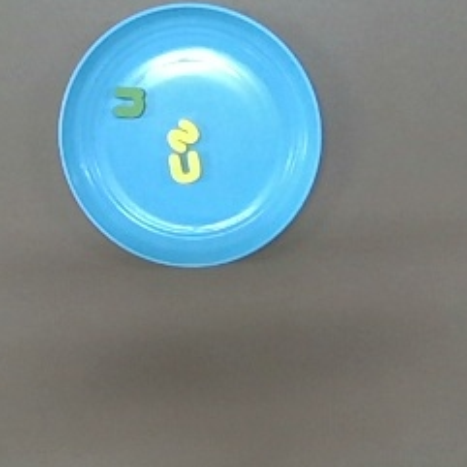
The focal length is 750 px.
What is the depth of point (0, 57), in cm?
58.3
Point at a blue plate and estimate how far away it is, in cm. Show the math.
Pixel: (190, 121)
Edges: (189, 4), (189, 266)
Span in the image = 266 - 4 = 262 px
Real span ~ 19.7 cm
Depth = focal length * real span / span in the image = 750 * 19.7 / 262 = 56.4 cm
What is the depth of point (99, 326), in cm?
62.7
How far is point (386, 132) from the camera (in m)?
0.584
